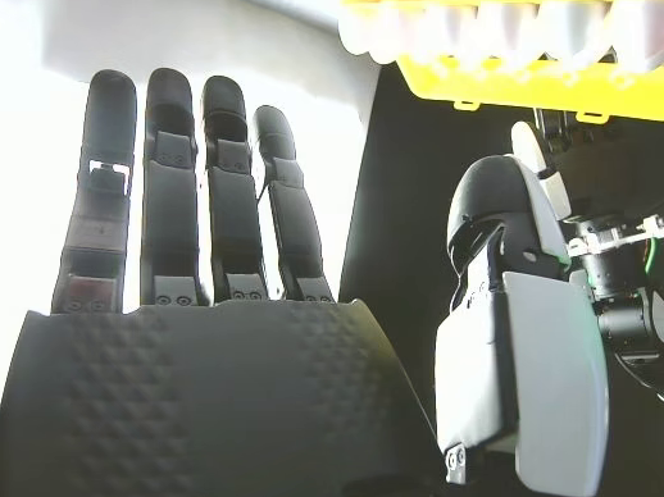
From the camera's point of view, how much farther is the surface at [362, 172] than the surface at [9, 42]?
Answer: Around 290 mm, I think.
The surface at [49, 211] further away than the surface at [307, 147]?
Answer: No
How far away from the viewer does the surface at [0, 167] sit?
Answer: 354 mm or so.
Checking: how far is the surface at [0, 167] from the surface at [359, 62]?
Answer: Estimated: 466 mm.
